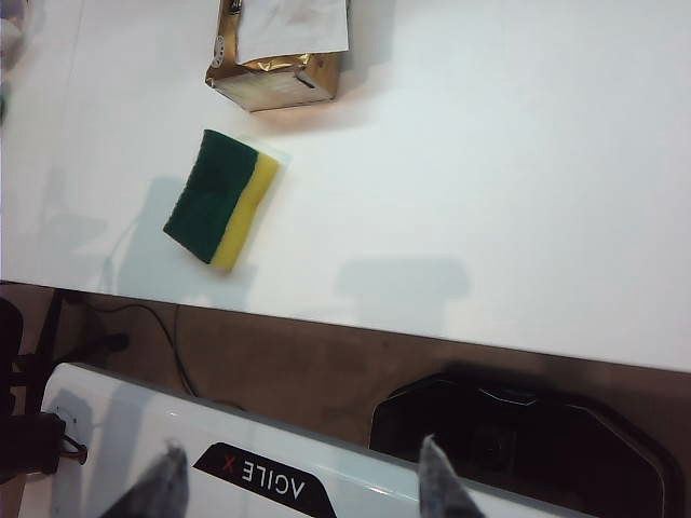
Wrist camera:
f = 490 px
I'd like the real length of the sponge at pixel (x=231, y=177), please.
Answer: 10.1 centimetres
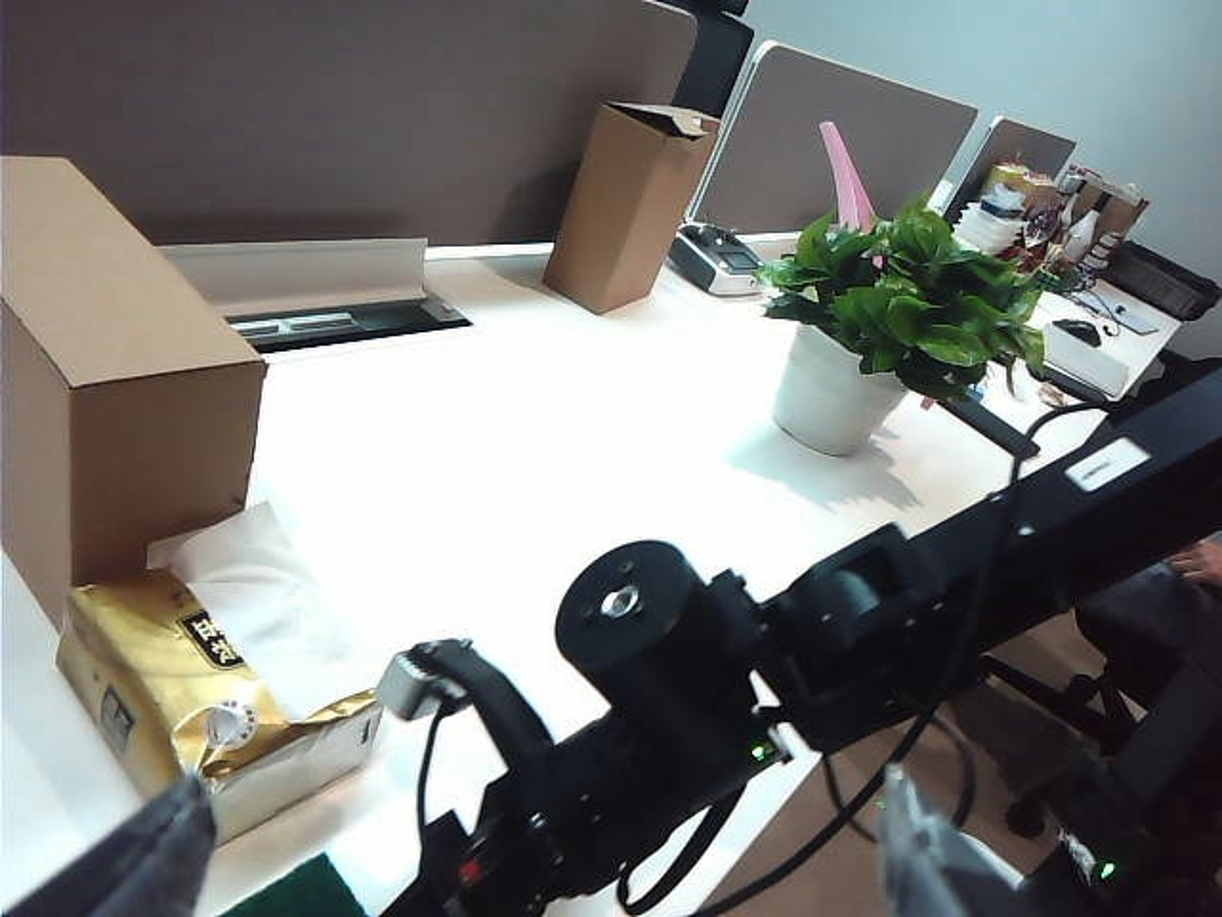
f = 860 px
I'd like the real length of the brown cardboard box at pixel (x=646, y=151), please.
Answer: 25.9 centimetres
